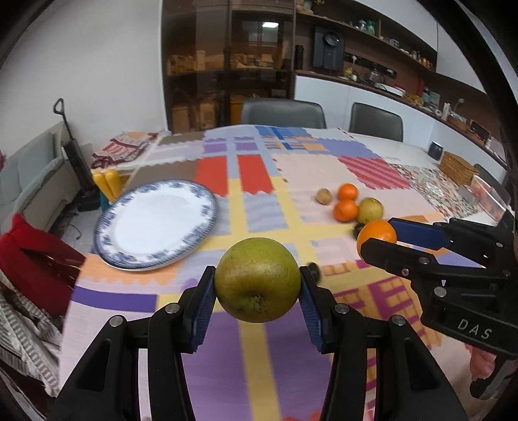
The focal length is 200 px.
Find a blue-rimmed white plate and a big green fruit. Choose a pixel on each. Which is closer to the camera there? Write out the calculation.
Blue-rimmed white plate: at (157, 222), depth ≈ 28.8 cm
Big green fruit: at (258, 275), depth ≈ 9.4 cm
Comparison: 9.4 < 28.8
Closer: big green fruit
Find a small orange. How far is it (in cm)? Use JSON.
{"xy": [378, 228], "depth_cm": 13.2}
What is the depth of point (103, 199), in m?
1.112
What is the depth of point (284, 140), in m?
0.589
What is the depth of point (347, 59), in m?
1.155
